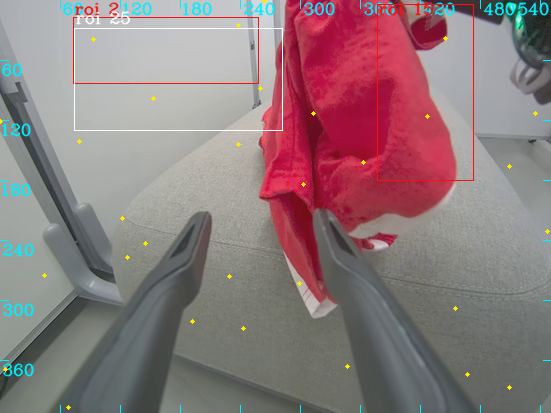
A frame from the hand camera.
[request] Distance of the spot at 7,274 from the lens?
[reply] Looks like 18.6 inches.
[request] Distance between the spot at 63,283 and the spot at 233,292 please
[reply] That's roughly 19.4 inches.
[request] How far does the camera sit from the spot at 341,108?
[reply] Somewhere near 5.2 inches.
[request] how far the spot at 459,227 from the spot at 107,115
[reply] Somewhere around 28.3 inches.
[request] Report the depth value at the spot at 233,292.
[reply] That's 12.4 inches.
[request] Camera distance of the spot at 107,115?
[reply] Approximately 25.1 inches.
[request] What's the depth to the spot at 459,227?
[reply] The depth is 11.2 inches.
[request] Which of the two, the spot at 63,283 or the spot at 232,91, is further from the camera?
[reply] That's the spot at 232,91.
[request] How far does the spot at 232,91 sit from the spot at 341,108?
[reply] approx 48.0 inches
